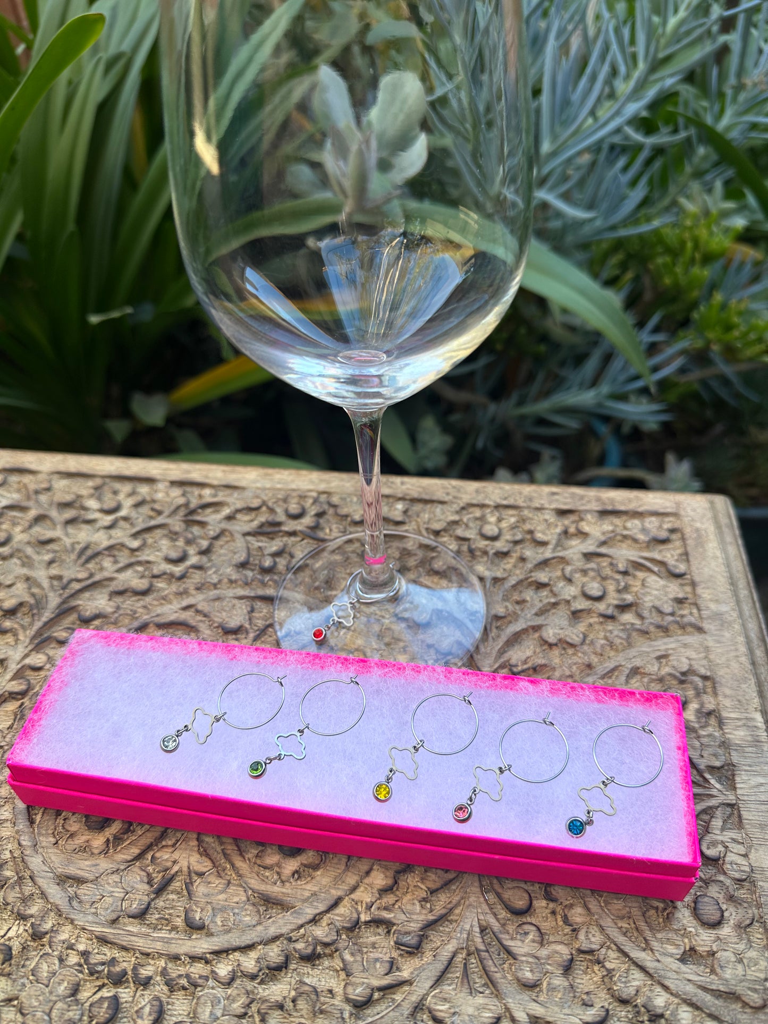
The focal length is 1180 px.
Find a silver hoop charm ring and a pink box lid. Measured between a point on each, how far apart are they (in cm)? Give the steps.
Silver hoop charm ring: at (639, 729), depth ≈ 35.7 cm
Pink box lid: at (345, 768), depth ≈ 35.2 cm
Difference across the image ≈ 9.0 cm
Depth difference = 35.7 - 35.2 = 0.5 cm
Distance = sqrt(difference across the image^2 + depth difference^2) = sqrt(9.0^2 + 0.5^2) = 9.0 cm
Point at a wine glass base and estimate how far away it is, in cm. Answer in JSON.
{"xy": [391, 618], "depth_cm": 42.7}
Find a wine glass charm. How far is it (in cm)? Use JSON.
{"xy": [210, 720], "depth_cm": 36.8}
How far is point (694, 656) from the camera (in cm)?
40.6
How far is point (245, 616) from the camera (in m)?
0.43
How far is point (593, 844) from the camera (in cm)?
33.0
